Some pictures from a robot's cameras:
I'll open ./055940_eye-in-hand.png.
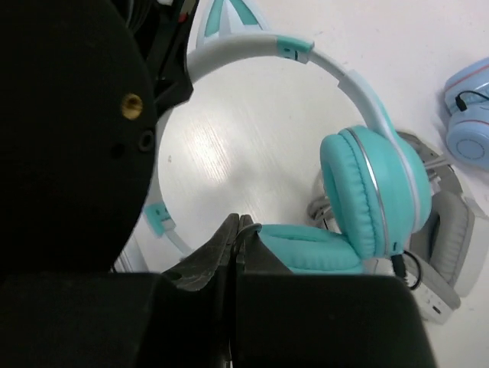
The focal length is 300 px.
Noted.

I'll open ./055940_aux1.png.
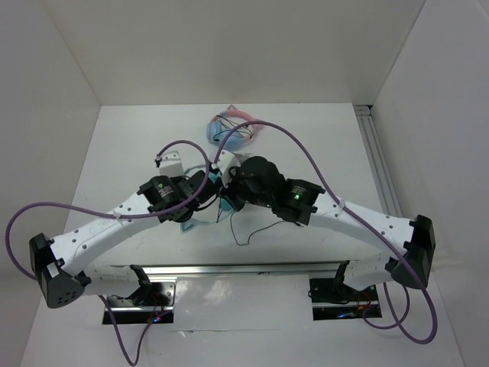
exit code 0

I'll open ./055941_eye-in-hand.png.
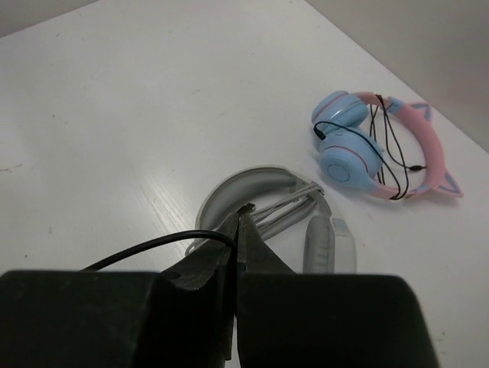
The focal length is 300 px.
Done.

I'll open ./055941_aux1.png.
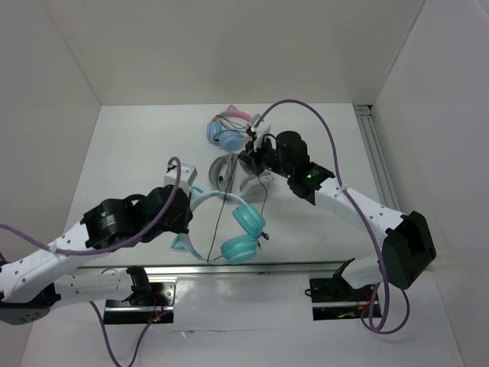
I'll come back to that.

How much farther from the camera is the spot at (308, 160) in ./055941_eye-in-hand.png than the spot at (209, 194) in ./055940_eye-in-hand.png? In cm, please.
6.4 cm
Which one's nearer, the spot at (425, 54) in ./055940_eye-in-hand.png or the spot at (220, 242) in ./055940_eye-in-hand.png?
the spot at (220, 242) in ./055940_eye-in-hand.png
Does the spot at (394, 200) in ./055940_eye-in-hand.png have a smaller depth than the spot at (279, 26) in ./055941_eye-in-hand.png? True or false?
true
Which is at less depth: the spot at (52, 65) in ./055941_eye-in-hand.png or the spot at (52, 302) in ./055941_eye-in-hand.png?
the spot at (52, 302) in ./055941_eye-in-hand.png
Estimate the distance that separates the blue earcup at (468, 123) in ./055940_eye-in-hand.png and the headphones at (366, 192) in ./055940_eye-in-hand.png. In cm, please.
30.3 cm
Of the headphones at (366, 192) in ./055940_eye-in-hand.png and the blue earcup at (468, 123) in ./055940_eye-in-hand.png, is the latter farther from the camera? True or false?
true
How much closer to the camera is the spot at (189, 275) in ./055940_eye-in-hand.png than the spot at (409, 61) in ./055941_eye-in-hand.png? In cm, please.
44.3 cm
